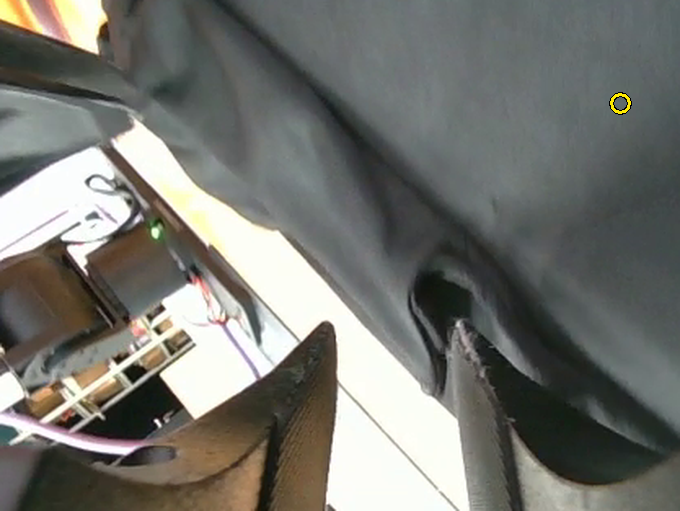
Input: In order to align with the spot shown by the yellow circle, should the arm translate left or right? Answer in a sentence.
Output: Relative to the end effector, the spot shown by the yellow circle falls on the right.
